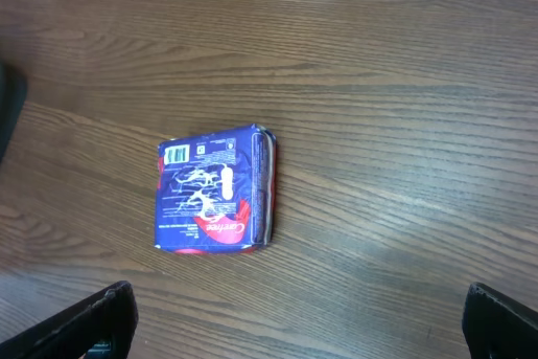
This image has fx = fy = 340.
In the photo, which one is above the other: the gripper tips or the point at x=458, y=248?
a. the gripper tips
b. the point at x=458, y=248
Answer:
b
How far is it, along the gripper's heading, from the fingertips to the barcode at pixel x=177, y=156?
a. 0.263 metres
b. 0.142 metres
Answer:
a
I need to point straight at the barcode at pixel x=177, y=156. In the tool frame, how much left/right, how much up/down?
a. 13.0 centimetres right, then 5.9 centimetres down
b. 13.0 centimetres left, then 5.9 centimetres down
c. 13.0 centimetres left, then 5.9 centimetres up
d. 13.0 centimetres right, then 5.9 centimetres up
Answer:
b
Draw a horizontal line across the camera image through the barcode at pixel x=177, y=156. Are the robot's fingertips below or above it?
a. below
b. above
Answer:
a
